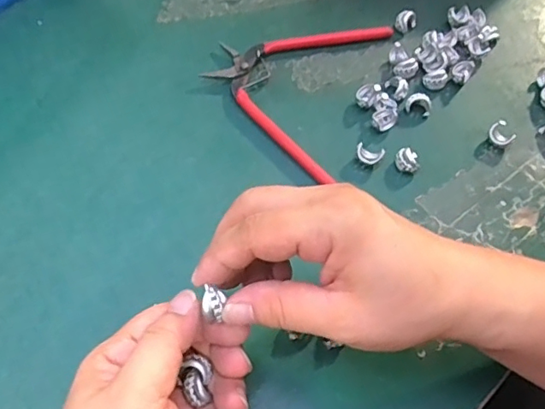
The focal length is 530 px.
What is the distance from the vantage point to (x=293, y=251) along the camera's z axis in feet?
0.712

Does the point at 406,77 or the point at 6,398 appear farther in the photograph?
the point at 406,77

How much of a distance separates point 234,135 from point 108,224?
0.341 feet

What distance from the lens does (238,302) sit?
0.756 feet

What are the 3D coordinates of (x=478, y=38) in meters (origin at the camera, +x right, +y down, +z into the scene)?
(0.157, -0.126, 0.403)

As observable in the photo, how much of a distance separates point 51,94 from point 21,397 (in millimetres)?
210

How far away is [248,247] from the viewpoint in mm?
221

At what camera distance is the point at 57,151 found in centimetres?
35.8

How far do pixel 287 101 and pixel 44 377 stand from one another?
23.7cm

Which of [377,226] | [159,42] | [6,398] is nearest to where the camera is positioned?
[377,226]

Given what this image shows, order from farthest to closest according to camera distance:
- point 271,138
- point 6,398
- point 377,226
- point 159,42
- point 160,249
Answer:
1. point 159,42
2. point 271,138
3. point 160,249
4. point 6,398
5. point 377,226

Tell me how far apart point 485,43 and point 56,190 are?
1.077ft

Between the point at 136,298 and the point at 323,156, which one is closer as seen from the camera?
the point at 136,298

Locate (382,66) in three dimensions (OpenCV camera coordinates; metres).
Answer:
(0.083, -0.104, 0.399)

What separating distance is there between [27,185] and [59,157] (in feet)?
0.090

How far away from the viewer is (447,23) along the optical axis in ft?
1.356

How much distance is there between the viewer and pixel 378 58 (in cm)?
40.3

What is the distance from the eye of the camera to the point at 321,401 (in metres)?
0.285

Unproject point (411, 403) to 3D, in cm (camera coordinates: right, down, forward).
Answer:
(7.5, 10.7, 28.5)

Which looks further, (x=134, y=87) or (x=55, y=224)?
(x=134, y=87)

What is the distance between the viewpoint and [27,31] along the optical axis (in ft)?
1.344

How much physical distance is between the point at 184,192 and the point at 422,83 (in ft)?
0.626

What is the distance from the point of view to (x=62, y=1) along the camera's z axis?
42.5 centimetres
